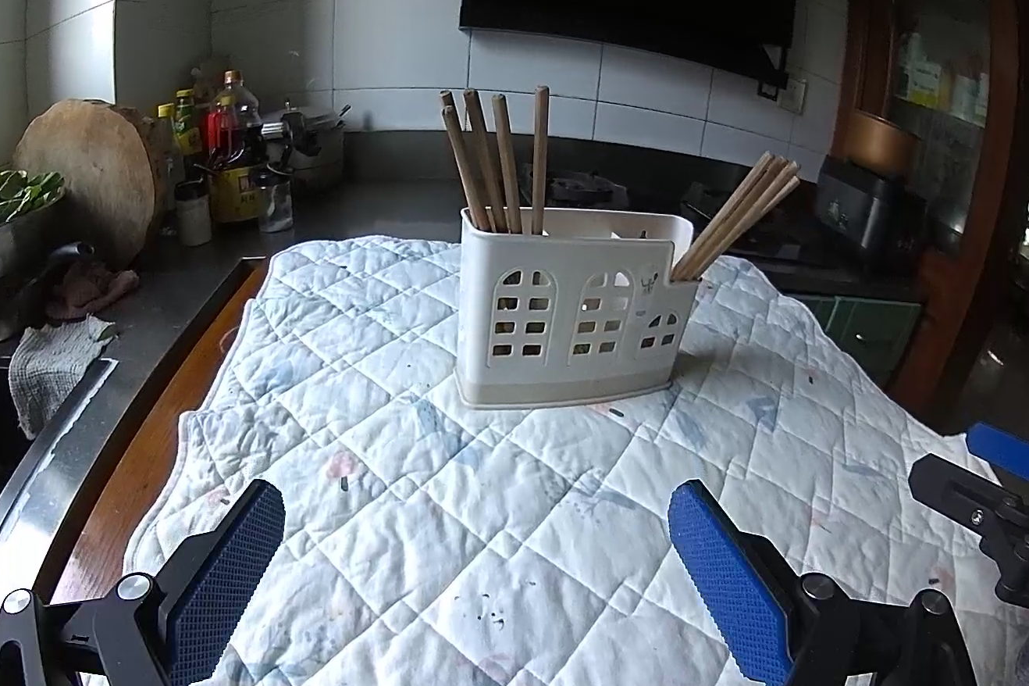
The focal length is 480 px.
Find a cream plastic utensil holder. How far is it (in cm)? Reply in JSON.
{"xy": [573, 314], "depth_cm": 34.2}
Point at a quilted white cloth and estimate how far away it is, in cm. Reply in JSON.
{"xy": [478, 617], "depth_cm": 22.7}
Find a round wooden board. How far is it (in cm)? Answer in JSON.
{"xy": [87, 141], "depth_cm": 48.9}
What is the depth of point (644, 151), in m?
1.140
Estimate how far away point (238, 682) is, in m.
0.178
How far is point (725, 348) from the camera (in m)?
0.481
